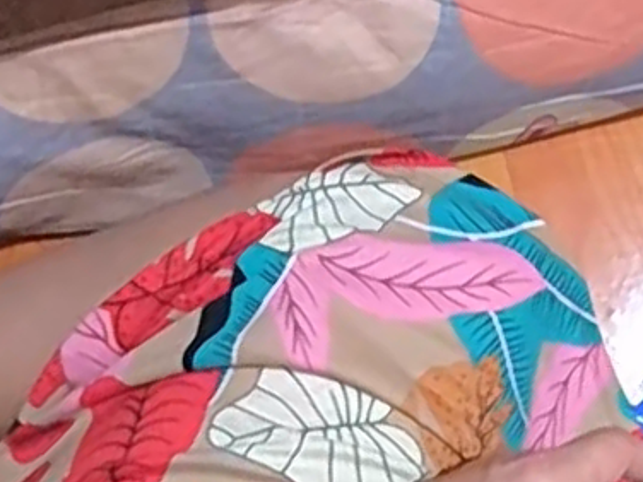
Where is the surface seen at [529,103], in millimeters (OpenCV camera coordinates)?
(110, -73, 496)

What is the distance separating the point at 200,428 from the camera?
1.269ft

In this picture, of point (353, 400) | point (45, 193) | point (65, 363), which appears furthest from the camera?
point (45, 193)

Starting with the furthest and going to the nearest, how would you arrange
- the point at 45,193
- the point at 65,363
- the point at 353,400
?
the point at 45,193 > the point at 65,363 > the point at 353,400

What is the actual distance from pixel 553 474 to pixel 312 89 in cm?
22.0

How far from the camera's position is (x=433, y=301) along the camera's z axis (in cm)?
41.0

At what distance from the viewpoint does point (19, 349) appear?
1.558 ft

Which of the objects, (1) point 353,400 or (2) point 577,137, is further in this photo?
(2) point 577,137

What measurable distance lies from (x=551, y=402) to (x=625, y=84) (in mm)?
172

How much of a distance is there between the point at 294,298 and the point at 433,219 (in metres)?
0.076

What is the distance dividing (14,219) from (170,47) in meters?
0.138

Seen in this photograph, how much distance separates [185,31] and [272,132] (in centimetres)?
7.0

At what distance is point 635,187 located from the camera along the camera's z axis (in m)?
0.532

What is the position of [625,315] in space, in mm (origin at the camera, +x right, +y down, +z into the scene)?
(168, 41, 515)

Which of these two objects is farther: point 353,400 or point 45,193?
point 45,193

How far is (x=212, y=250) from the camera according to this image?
0.421 metres

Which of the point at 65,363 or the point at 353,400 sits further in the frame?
the point at 65,363

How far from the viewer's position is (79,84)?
18.09 inches

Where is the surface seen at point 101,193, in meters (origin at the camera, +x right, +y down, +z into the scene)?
(-0.118, -0.026, 0.524)

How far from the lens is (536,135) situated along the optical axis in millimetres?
525

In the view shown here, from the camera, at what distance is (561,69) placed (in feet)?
1.557

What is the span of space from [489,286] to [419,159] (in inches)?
2.83

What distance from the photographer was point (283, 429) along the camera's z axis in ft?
1.249
